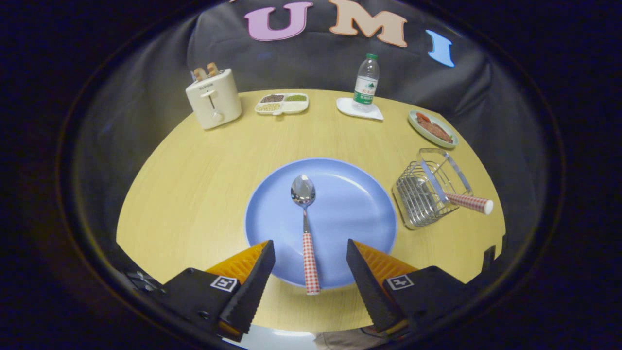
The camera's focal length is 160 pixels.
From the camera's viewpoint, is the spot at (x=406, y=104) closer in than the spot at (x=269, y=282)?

no

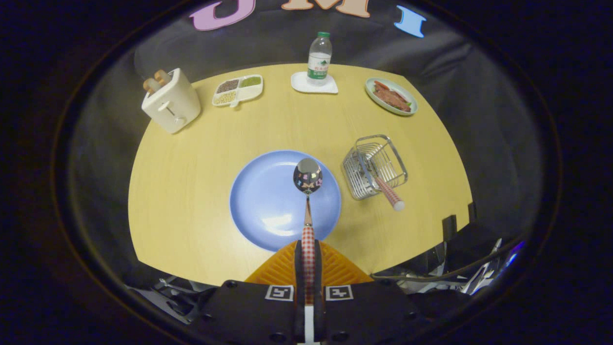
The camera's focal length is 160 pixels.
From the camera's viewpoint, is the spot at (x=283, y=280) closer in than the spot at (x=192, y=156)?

yes

